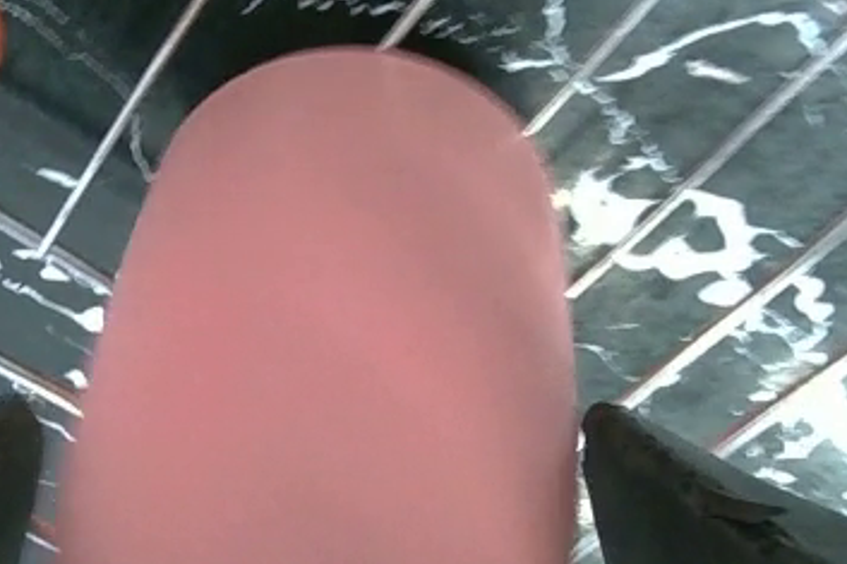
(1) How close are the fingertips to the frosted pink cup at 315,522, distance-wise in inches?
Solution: 1.8
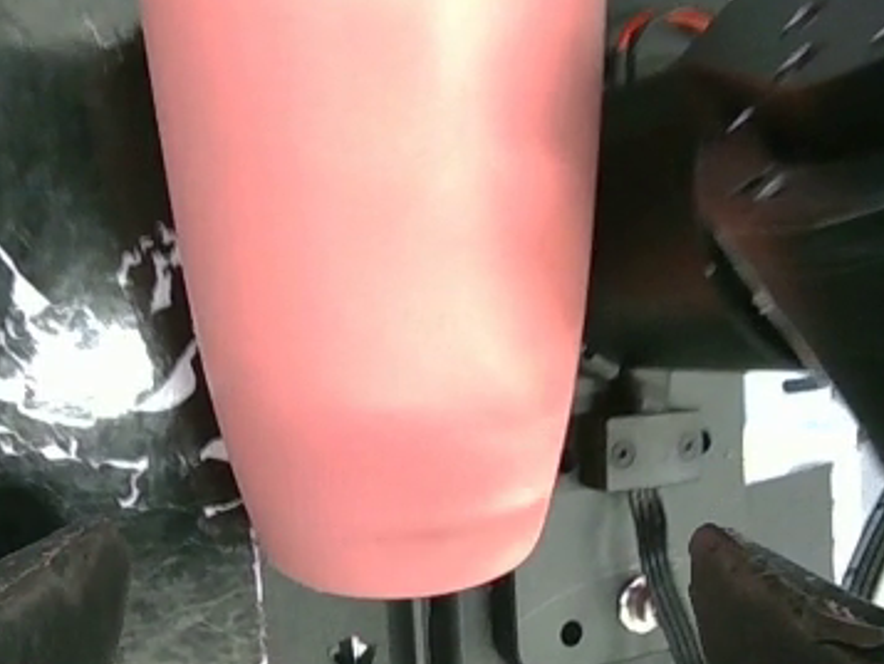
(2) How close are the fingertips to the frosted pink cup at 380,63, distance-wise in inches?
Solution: 2.8
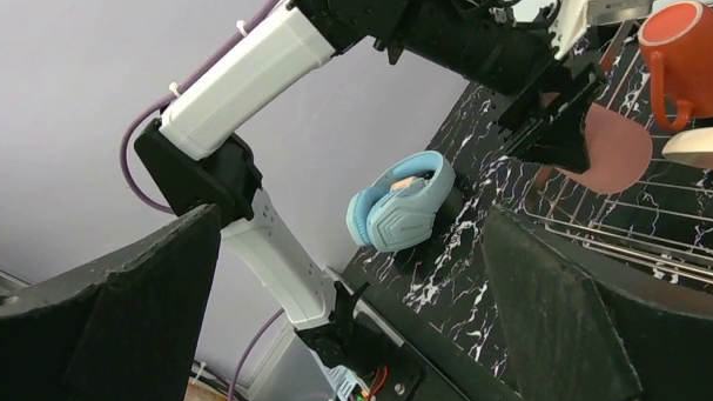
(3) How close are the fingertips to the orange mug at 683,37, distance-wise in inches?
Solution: 17.0
